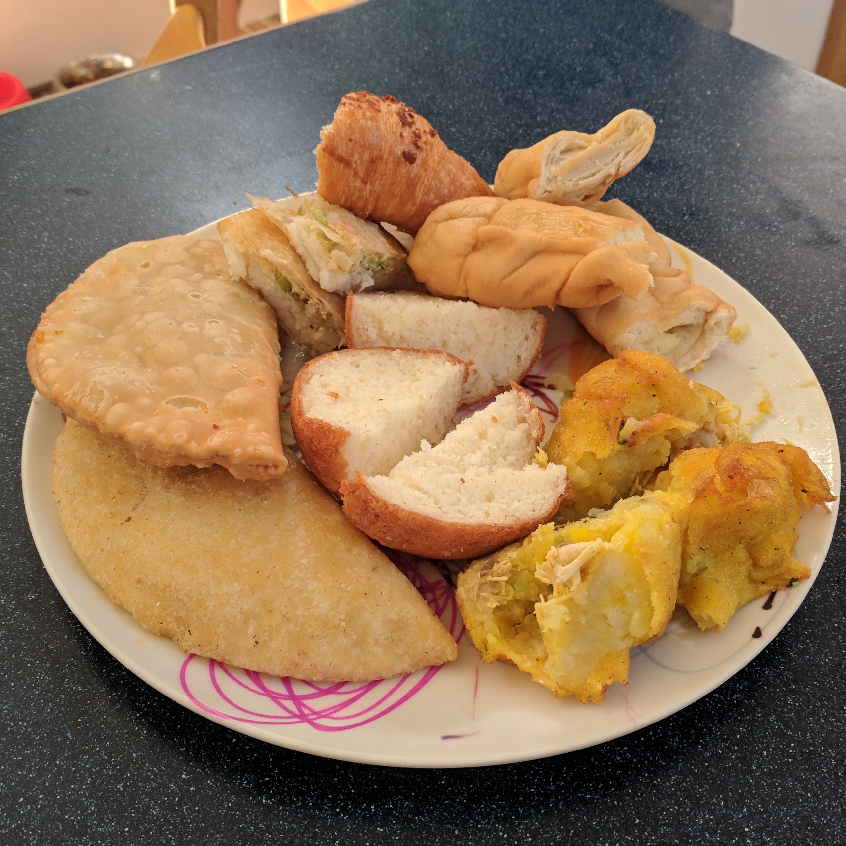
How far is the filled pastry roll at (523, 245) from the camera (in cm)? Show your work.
Edges: (410, 249), (668, 262)
Physical size ≈ 8.9 cm
Size in pixels = √((668 − 410)² + (262 − 249)²) = 258 px
Focal length ≈ 1000 px
Distance = focal length × physical size / size in pixels = 1000 × 8.9 / 258 = 34.5 cm
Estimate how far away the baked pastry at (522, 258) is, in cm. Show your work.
Edges: (410, 249), (668, 261)
Physical size ≈ 8.9 cm
Size in pixels = √((668 − 410)² + (261 − 249)²) = 258 px
Distance = focal length × physical size / size in pixels = 1000 × 8.9 / 258 = 34.5 cm
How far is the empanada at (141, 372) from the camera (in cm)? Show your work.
Edges: (26, 356), (279, 356)
Physical size ≈ 8.1 cm
Size in pixels = 279 − 26 = 253 px
Distance = focal length × physical size / size in pixels = 1000 × 8.1 / 253 = 32.0 cm
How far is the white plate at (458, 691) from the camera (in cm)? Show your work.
Edges: (67, 605), (834, 419)
Physical size ≈ 26.6 cm
Size in pixels = √((834 − 67)² + (605 − 419)²) = 789 px
Distance = focal length × physical size / size in pixels = 1000 × 26.6 / 789 = 33.7 cm
